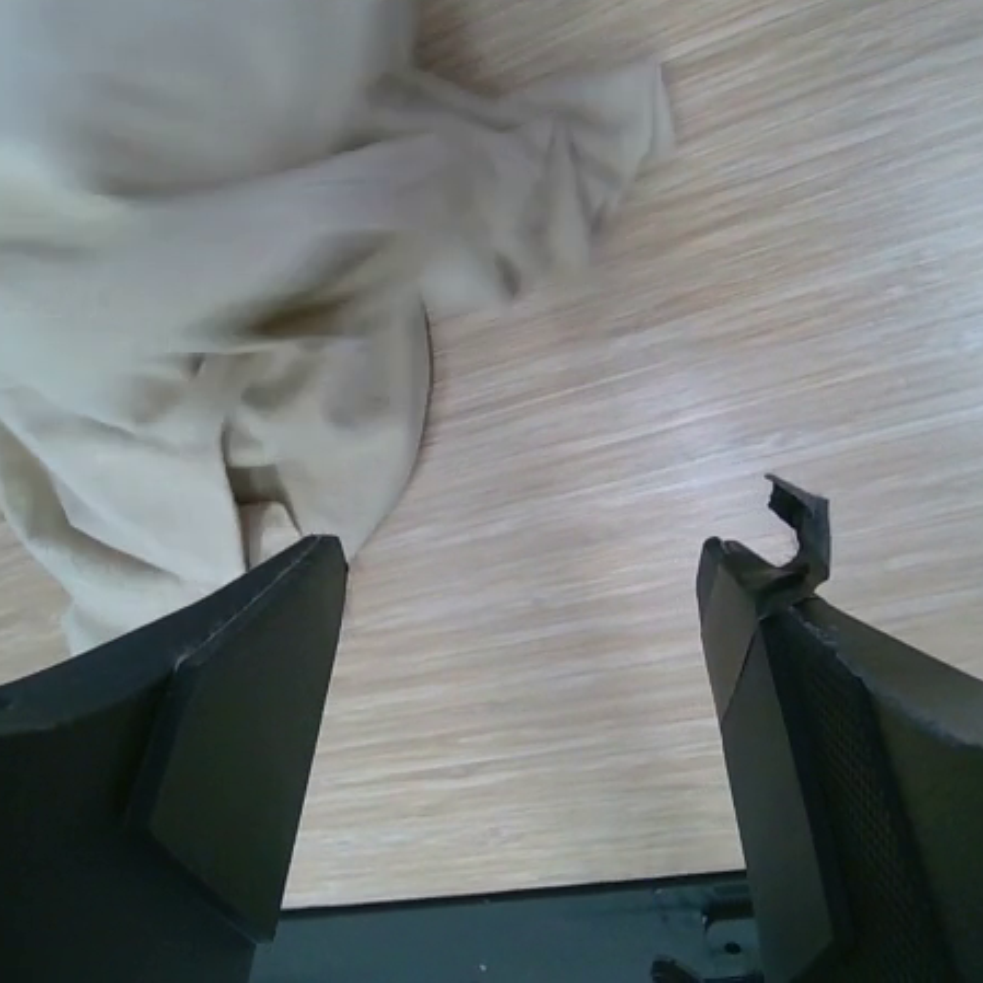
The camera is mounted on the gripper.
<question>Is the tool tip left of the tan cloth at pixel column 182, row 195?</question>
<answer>no</answer>
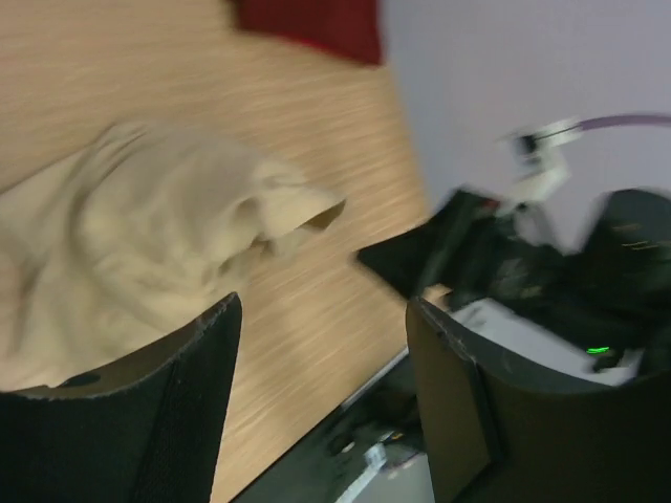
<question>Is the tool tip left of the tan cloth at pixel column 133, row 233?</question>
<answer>no</answer>
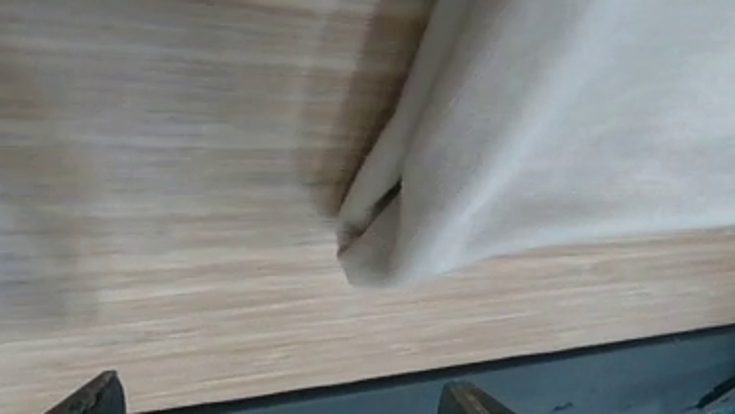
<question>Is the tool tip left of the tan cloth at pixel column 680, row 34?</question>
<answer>yes</answer>
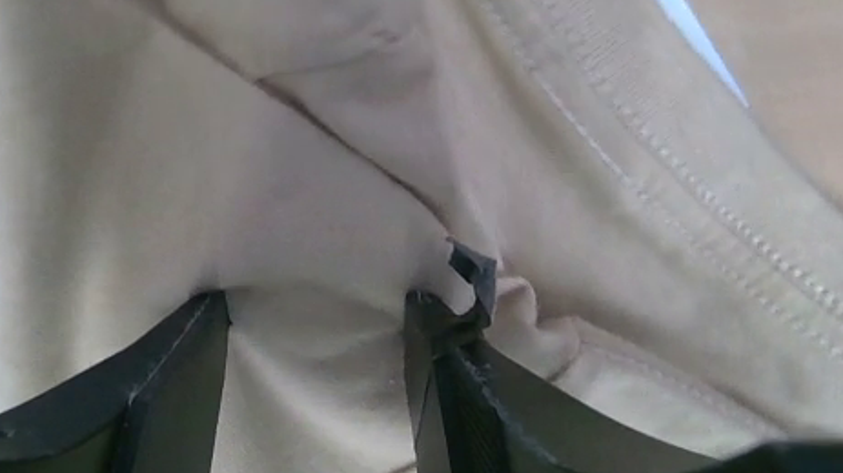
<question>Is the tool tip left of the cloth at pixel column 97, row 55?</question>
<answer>no</answer>
